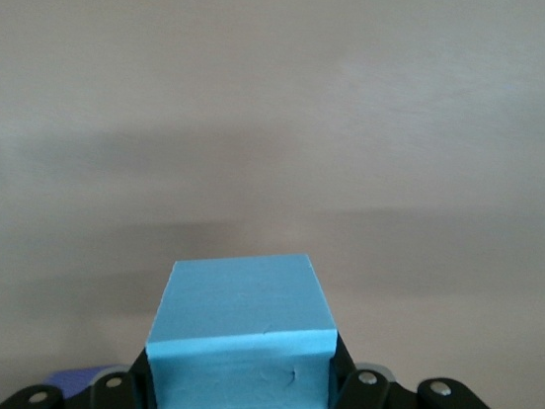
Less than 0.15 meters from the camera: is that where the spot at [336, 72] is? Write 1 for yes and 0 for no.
0
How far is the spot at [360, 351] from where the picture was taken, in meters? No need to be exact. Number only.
0.31
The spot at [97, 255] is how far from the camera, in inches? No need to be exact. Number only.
12
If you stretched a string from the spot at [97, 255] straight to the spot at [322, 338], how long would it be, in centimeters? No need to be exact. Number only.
23
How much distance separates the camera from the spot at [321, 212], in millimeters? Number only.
284
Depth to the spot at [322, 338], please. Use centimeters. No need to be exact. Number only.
12
